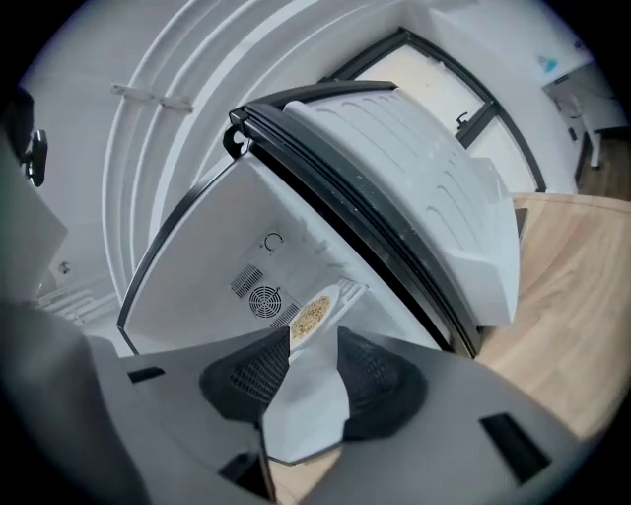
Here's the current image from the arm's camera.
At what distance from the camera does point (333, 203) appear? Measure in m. Roughly 0.131 m from the viewpoint.
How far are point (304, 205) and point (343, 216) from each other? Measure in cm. ~5.4 cm
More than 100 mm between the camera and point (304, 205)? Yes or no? yes
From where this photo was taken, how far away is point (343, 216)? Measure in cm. 13.4 cm.
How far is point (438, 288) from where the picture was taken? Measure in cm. Looks like 11.9 cm.
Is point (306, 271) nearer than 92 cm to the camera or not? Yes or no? yes
